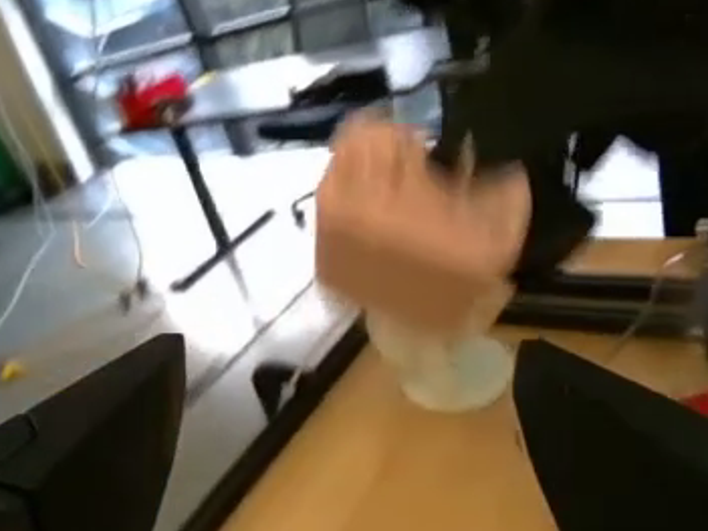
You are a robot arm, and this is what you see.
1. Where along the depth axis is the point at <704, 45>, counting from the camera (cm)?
15.9
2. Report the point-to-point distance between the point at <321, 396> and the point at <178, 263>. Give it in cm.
263.4
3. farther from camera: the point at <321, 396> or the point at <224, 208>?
point at <224, 208>
